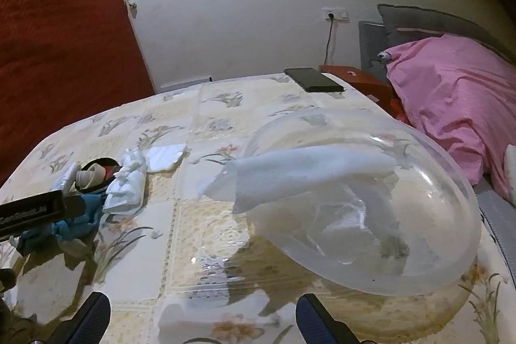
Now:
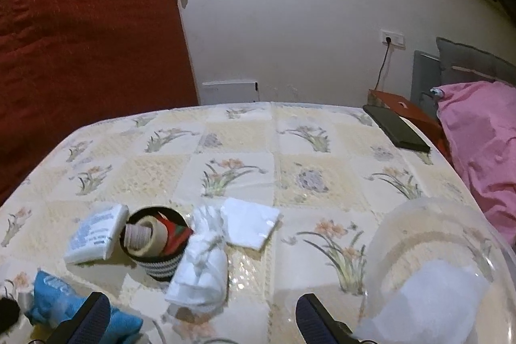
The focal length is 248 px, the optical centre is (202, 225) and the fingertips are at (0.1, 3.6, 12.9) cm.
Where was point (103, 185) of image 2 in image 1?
[67, 164]
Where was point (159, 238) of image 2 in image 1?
[99, 174]
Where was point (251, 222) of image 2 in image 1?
[166, 156]
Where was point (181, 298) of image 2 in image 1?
[112, 204]
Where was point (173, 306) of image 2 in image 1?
[109, 215]
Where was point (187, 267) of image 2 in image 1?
[114, 183]
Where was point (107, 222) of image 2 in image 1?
[65, 173]
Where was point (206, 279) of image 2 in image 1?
[126, 186]
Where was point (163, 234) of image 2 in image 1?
[102, 172]
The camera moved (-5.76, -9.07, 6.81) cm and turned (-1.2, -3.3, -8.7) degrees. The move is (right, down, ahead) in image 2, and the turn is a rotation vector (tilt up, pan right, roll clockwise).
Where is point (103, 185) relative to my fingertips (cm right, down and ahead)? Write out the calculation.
Match in image 1: (67, 164)
Lens distortion: too large to triangulate
Depth ~ 31.9 cm
Right of the camera ~ -13.5 cm
Down from the camera ~ -5.5 cm
Offset = (right, down, depth) - fingertips = (-13.5, -5.5, 31.9) - (0.1, 3.6, 12.9) = (-13.6, -9.1, 19.0) cm
Between the fingers? no
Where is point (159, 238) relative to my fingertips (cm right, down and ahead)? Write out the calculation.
Match in image 1: (99, 174)
Lens distortion: too large to triangulate
Depth ~ 19.8 cm
Right of the camera = (x - centre x) * depth / focal length = (159 - 202) * 19.8 / 248 = -3.4 cm
Down from the camera = (y - centre y) * depth / focal length = (238 - 225) * 19.8 / 248 = 1.0 cm
Offset = (right, down, depth) - fingertips = (-3.4, 1.0, 19.8) - (0.1, 3.6, 12.9) = (-3.5, -2.6, 6.9) cm
Between the fingers? no
